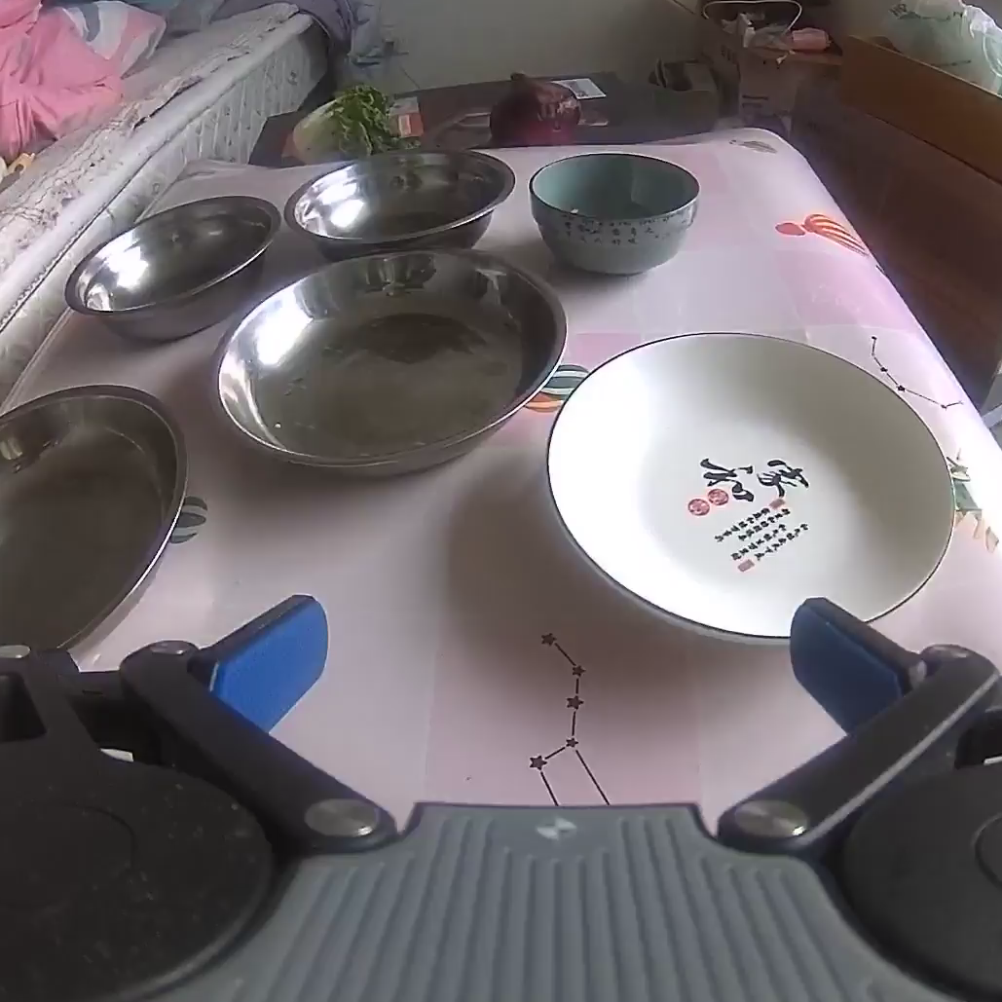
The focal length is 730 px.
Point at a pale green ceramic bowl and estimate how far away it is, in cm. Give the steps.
Position in the image: (607, 198)
Edges: (532, 206), (693, 220)
Span in pixels = √((693 − 532)² + (220 − 206)²) = 162 px
Actual span ≈ 10.4 cm
Distance from the camera = focal length × actual span ÷ span in pixels = 730 × 10.4 ÷ 162 = 46.9 cm
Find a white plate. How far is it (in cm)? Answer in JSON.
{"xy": [845, 479], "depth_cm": 32.6}
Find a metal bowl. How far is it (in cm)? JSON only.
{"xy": [34, 532], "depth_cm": 32.3}
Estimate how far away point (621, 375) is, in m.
0.358
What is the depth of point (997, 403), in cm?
101.0
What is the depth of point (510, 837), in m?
0.054
